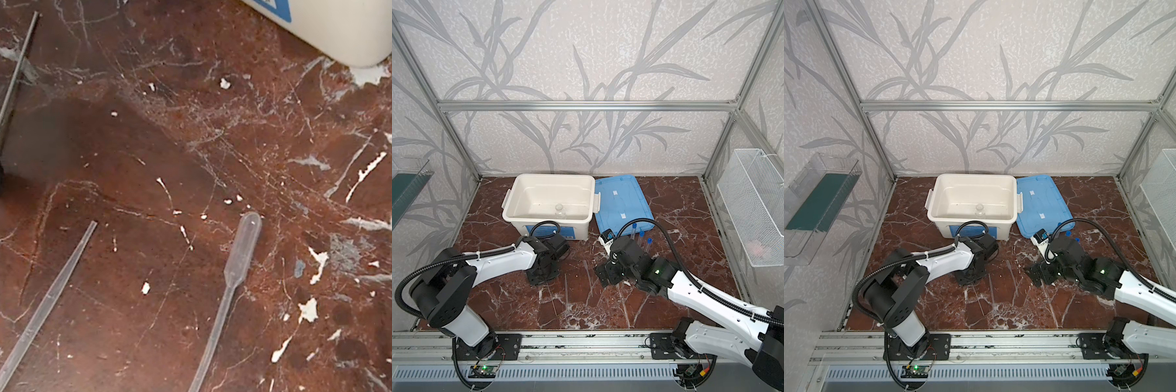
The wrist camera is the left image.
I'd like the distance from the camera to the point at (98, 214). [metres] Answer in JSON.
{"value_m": 0.291}

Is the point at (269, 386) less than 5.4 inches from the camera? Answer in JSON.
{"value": false}

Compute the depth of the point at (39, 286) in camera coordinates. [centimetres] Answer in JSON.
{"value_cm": 28.5}

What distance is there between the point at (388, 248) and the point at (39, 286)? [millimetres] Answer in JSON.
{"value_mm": 180}

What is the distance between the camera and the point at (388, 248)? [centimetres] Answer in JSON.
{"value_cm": 24.5}

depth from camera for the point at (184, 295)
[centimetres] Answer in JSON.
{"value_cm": 26.3}

